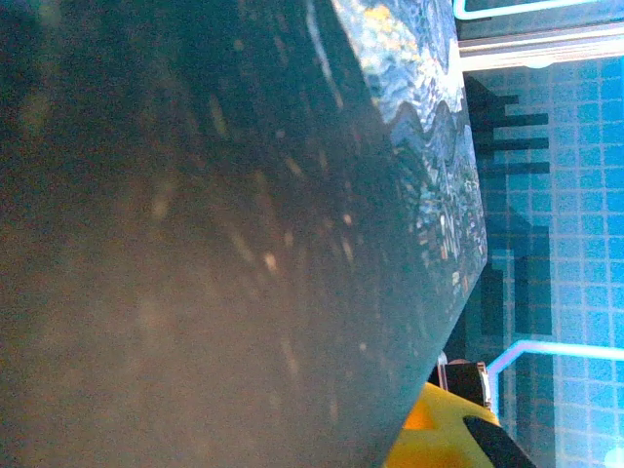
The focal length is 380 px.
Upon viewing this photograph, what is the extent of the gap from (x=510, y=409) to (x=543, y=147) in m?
0.431

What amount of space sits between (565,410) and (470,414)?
0.660m

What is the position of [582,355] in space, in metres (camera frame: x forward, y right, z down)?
(0.570, 0.411, 0.185)

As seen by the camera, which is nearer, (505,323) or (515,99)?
(505,323)

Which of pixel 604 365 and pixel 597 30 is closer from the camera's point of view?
pixel 604 365

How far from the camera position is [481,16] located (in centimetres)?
60.2

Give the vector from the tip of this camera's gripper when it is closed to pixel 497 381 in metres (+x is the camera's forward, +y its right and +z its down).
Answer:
(0.504, 0.294, 0.201)

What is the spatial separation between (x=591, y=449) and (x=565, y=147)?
0.465 m

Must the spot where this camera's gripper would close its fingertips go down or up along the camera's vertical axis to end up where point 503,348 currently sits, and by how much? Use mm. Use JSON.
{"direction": "down", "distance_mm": 150}

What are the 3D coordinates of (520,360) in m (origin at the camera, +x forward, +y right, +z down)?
(0.593, 0.328, 0.200)

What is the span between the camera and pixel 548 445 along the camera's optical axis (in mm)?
564

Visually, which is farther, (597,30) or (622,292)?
(597,30)

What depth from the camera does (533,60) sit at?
0.649 meters

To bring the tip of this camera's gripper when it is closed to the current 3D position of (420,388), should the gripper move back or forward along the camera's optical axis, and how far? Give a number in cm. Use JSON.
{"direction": "back", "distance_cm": 2.5}

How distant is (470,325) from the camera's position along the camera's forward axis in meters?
0.622

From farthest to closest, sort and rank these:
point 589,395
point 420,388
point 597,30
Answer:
1. point 597,30
2. point 589,395
3. point 420,388

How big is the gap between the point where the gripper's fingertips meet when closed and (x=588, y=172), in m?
0.696

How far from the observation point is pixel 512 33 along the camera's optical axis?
641 mm

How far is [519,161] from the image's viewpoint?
25.29 inches

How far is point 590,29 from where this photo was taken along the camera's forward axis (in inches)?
24.10

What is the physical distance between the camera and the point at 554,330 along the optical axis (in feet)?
1.925

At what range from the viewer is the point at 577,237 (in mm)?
599

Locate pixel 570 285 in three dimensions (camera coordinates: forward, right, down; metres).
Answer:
(0.590, 0.407, 0.081)

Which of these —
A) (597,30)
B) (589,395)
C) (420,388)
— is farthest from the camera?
(597,30)

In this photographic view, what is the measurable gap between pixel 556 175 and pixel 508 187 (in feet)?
0.248

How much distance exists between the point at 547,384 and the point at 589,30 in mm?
571

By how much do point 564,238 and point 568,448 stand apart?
0.316 m
